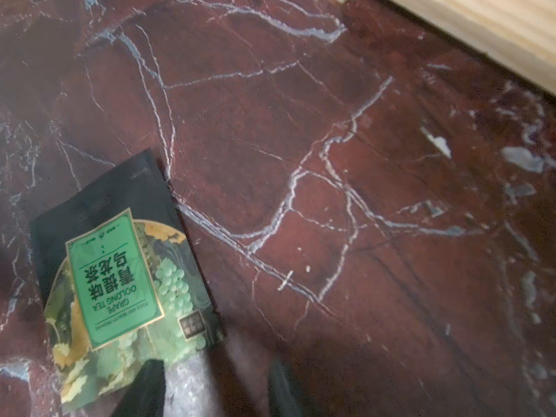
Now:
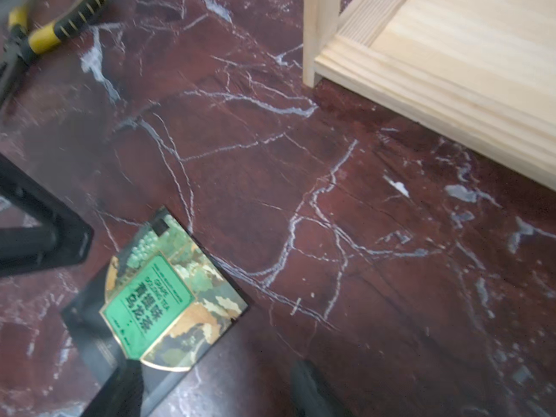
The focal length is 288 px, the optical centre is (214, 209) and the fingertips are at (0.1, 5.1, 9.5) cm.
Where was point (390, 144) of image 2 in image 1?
[436, 86]
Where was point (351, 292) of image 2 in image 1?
[357, 270]
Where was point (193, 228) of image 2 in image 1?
[171, 173]
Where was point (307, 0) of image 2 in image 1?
out of view
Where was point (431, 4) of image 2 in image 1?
out of view
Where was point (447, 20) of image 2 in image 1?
out of view
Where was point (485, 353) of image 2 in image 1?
[520, 366]
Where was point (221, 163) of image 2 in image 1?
[214, 95]
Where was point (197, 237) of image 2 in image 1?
[174, 184]
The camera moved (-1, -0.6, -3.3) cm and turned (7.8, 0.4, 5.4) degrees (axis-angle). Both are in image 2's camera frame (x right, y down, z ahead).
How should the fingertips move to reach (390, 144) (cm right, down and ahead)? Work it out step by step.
In image 1: (436, 86)
Lens distortion: small
Corrected for the turn = (436, 86) rotated by (-7.8, -0.4, -5.4) degrees = (412, 112)
Disparity in y = 112 - 144 = -32 px
Pixels from centre = 112 - 209 = -97 px
Depth = (focal length * move down - pixels from centre * move ahead) / disparity = (288 * (-0.6) - (-97) * (-3.3)) / (-32) = (-172.8 - 320.1) / (-32) = -492.9 / (-32) = 15.4 cm
Right of the camera: about 9.5 cm
Down from the camera: about -3.3 cm
Offset = (right, down, depth) - fingertips = (9.5, -3.3, 15.4) - (0.1, 5.1, 9.5) = (9.4, -8.4, 5.9) cm
If I closed now, would that point be between the fingertips? no
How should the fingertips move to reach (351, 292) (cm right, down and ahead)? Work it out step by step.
In image 1: (357, 270)
Lens distortion: small
Corrected for the turn = (357, 270) rotated by (-7.8, -0.4, -5.4) degrees = (367, 298)
Disparity in x = 367 - 351 = 16 px
Pixels from centre = 367 - 214 = 153 px
Depth = (focal length * move right - pixels from centre * move ahead) / disparity = (288 * (-1) - 153 * (-3.3)) / 16 = (-288 - (-504.9)) / 16 = 216.9 / 16 = 13.6 cm
Right of the camera: about 6.5 cm
Down from the camera: about 3.6 cm
Offset = (right, down, depth) - fingertips = (6.5, 3.6, 13.6) - (0.1, 5.1, 9.5) = (6.4, -1.5, 4.1) cm
If I closed now, would that point be between the fingertips? no
